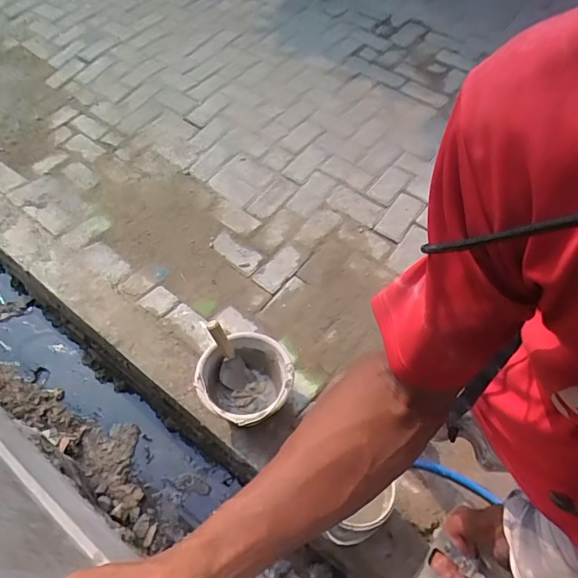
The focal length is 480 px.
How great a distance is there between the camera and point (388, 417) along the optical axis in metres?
0.386

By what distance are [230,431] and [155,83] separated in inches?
54.57

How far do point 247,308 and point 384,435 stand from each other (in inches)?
43.42

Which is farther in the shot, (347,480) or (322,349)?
(322,349)

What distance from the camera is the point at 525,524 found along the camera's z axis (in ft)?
2.209

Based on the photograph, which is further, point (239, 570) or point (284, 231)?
point (284, 231)

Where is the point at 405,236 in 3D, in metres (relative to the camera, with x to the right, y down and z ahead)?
(0.377, -0.169, 1.543)

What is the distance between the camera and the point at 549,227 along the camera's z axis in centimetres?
20.4

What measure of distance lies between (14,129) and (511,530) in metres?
2.080

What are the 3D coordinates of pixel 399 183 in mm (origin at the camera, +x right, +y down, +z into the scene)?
(382, -367, 1651)

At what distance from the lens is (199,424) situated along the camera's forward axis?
1289 mm

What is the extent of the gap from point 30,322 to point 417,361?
175.8 cm

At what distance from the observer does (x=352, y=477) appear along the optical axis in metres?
0.373

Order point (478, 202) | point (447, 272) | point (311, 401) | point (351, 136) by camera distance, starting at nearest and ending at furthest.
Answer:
point (478, 202), point (447, 272), point (311, 401), point (351, 136)

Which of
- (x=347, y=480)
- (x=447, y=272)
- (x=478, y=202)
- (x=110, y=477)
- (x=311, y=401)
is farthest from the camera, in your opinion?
(x=110, y=477)

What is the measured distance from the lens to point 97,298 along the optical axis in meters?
1.453

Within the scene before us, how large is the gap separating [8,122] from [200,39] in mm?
853

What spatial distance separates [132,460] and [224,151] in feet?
3.611

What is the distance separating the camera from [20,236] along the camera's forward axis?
4.926 feet

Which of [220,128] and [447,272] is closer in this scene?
[447,272]

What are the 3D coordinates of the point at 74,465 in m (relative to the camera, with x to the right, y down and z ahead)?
(-0.589, 0.484, 1.302)

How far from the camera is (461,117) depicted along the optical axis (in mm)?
264

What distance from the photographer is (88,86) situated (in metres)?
1.951
